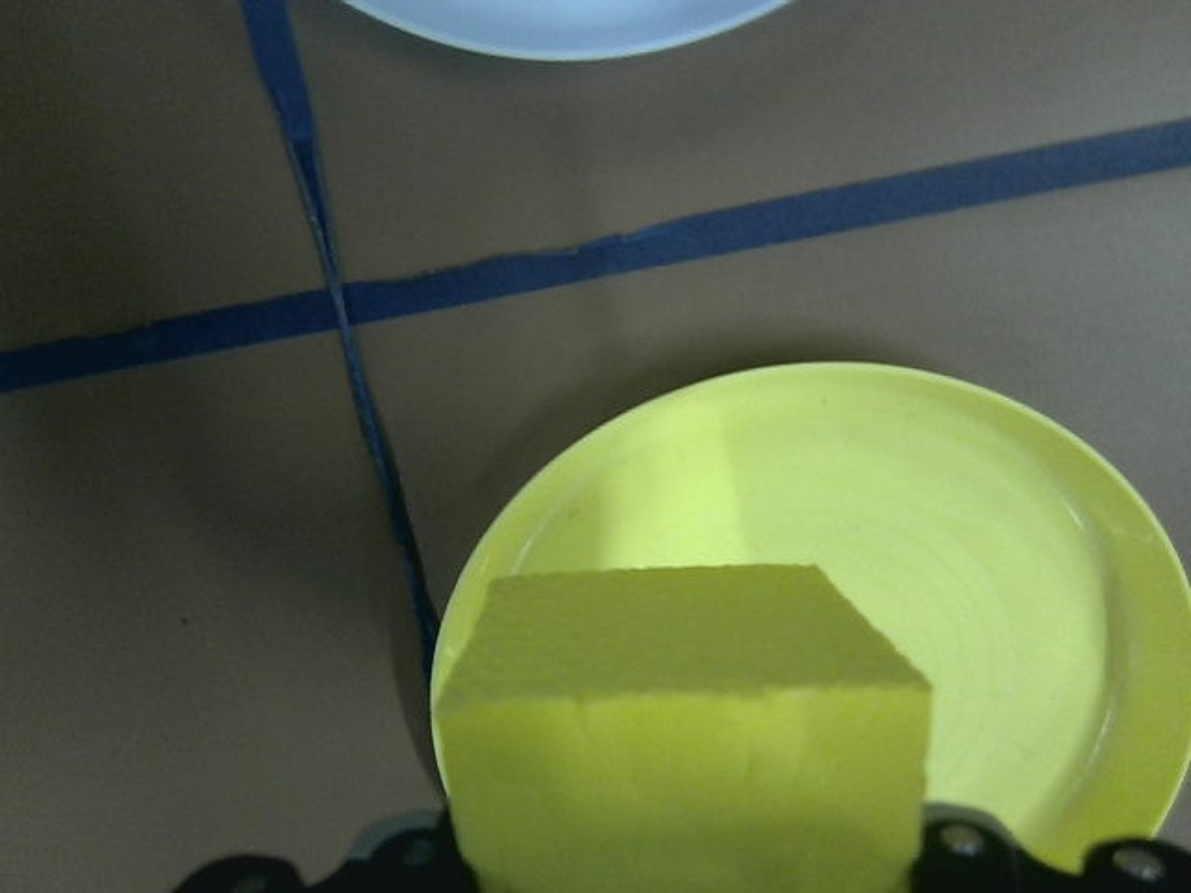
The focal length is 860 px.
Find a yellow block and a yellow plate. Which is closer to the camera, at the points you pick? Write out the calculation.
Yellow block: pixel (687, 715), depth ≈ 10.7 cm
Yellow plate: pixel (968, 560), depth ≈ 23.5 cm
Depths: 10.7 < 23.5
Closer: yellow block
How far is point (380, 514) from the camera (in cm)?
23.9
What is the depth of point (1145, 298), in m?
0.220
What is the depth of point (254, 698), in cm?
26.0
